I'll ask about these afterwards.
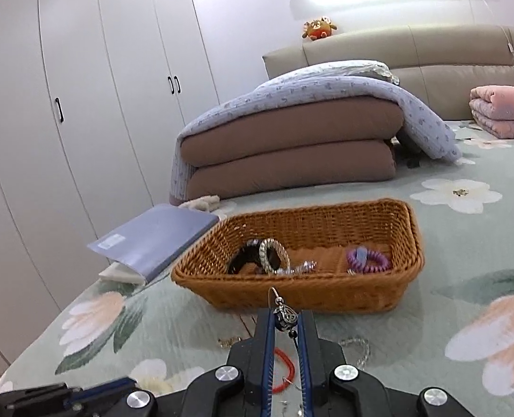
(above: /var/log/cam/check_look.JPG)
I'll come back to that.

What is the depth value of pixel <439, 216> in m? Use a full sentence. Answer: Pixel <439, 216> has a depth from the camera of 0.422 metres.
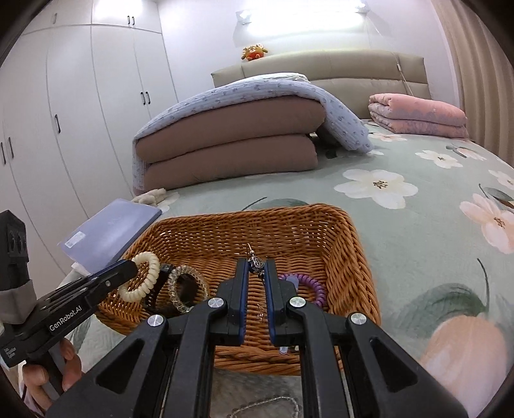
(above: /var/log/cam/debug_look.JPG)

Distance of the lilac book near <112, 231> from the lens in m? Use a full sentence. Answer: Relative to the camera, the lilac book near <112, 231> sits at a depth of 0.383 metres.
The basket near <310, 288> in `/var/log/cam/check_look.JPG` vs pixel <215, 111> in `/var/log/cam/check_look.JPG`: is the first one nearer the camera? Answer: yes
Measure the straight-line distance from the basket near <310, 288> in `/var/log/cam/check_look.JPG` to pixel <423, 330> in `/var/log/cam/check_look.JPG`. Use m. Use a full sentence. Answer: Taking depth into account, the basket near <310, 288> in `/var/log/cam/check_look.JPG` and pixel <423, 330> in `/var/log/cam/check_look.JPG` are 0.120 metres apart.
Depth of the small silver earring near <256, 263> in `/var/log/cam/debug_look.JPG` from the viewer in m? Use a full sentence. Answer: The small silver earring near <256, 263> in `/var/log/cam/debug_look.JPG` appears at a camera distance of 0.131 metres.
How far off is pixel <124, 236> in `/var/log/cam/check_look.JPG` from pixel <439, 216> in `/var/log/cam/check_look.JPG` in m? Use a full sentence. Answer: Pixel <439, 216> in `/var/log/cam/check_look.JPG` and pixel <124, 236> in `/var/log/cam/check_look.JPG` sit about 0.628 metres from each other.
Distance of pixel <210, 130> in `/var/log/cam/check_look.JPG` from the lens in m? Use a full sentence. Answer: From the look of it, pixel <210, 130> in `/var/log/cam/check_look.JPG` is 0.817 metres from the camera.
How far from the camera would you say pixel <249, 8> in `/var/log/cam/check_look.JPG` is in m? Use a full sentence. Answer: The range from the camera to pixel <249, 8> in `/var/log/cam/check_look.JPG` is 1.810 metres.
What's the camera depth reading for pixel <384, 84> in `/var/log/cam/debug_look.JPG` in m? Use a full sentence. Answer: The distance from the camera to pixel <384, 84> in `/var/log/cam/debug_look.JPG` is 1.060 metres.
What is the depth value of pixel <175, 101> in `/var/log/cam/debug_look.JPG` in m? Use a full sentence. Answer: Pixel <175, 101> in `/var/log/cam/debug_look.JPG` sits 1.683 metres from the camera.
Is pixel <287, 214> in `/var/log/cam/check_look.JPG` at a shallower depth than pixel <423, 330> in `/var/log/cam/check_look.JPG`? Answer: no
